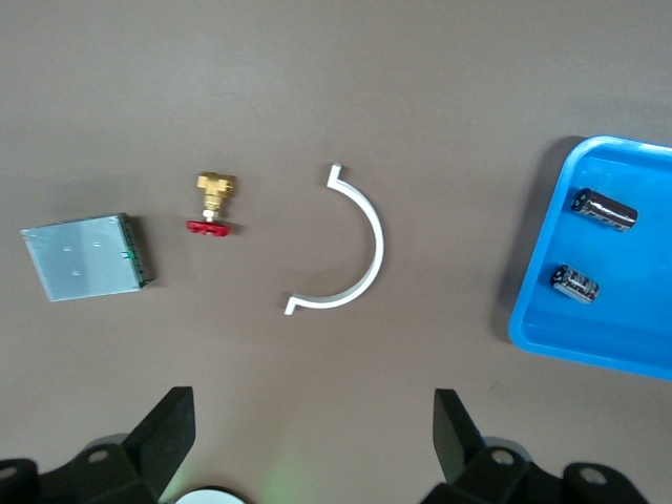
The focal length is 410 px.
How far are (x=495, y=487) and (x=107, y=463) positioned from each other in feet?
0.313

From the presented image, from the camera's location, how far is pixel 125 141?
0.497 metres

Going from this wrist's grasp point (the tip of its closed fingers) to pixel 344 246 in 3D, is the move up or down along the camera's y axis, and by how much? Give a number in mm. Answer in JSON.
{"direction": "up", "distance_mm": 75}

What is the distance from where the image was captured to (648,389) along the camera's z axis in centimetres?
54.2

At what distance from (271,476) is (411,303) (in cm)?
36.3

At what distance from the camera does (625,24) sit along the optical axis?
0.421m

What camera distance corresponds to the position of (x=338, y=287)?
0.532 m

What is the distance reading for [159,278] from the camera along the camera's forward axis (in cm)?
54.9

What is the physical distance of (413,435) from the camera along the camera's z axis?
0.592m

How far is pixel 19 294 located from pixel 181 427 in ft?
1.934

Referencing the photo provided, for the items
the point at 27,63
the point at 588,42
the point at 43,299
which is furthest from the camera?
the point at 43,299

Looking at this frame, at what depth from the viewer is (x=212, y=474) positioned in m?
0.644

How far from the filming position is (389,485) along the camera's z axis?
623 millimetres

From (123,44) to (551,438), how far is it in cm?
75.5

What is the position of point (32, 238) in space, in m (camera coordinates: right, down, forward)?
(-0.385, -0.022, 0.505)

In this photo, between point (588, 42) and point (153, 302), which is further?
point (153, 302)

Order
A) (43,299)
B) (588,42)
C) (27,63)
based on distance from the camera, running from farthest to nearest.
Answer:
(43,299)
(27,63)
(588,42)

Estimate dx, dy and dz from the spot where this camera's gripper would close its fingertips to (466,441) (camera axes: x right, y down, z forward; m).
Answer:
(0.046, -0.010, -0.050)

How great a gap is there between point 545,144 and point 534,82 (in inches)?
2.71

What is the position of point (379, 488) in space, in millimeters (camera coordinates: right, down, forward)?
(62, 360, 625)

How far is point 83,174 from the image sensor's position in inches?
20.24

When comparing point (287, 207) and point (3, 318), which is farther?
point (3, 318)

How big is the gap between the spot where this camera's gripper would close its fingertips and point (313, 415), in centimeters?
46.4

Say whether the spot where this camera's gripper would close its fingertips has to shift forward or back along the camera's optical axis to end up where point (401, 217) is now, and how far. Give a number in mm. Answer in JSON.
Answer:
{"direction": "forward", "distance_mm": 335}

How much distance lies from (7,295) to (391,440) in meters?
0.590

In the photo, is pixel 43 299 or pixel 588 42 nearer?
pixel 588 42

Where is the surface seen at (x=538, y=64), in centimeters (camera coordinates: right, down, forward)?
(21.6, -20.8, 43.8)
